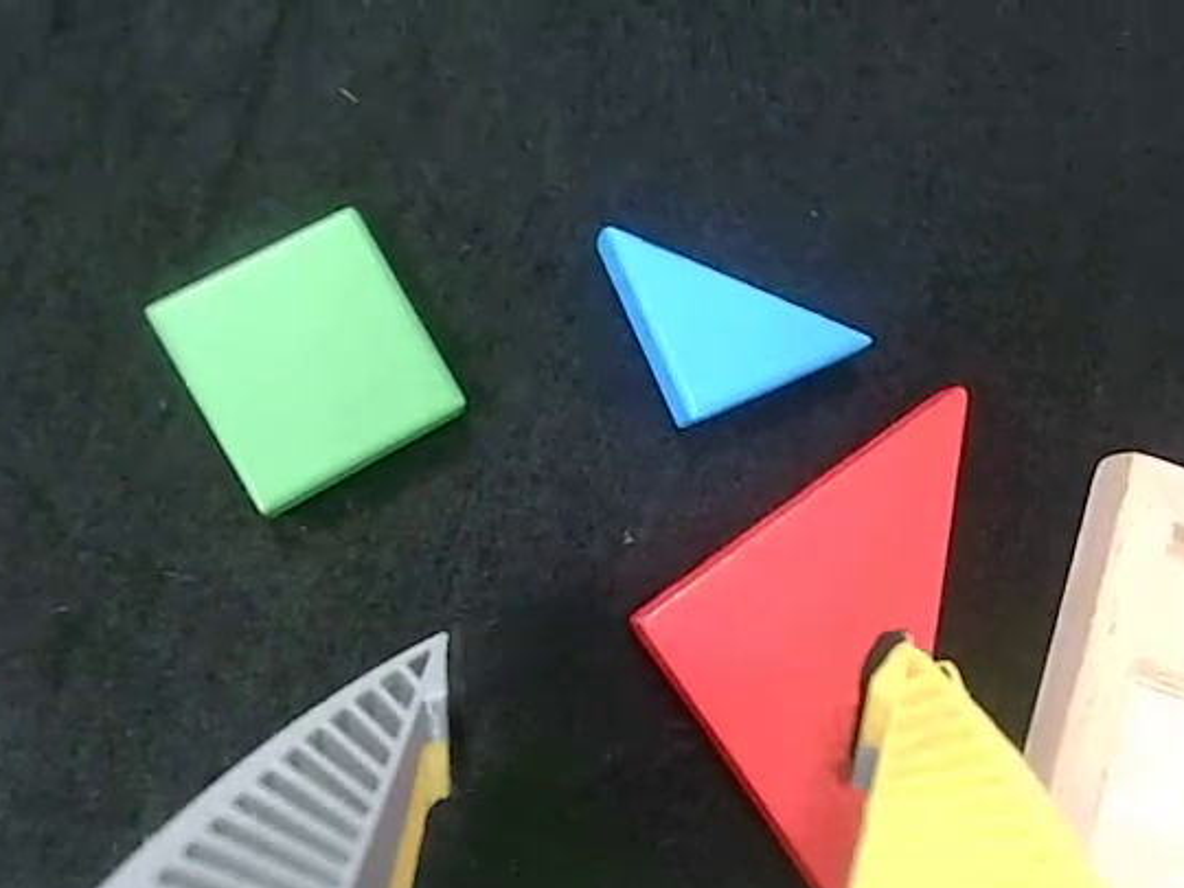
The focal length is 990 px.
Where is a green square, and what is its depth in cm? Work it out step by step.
Location: (303, 358)
Edges: (248, 257), (365, 463)
Span in the image = √((365 - 248)² + (463 - 257)²) = 237 px
Physical span ≈ 3.5 cm
Distance = focal length × physical span / span in the image = 990 × 3.5 / 237 = 14.6 cm
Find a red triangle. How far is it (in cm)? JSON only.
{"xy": [810, 636], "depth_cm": 15.5}
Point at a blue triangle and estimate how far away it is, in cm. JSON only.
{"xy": [731, 334], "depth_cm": 15.9}
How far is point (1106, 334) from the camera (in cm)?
17.7
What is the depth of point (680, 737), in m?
0.161
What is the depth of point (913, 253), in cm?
17.4
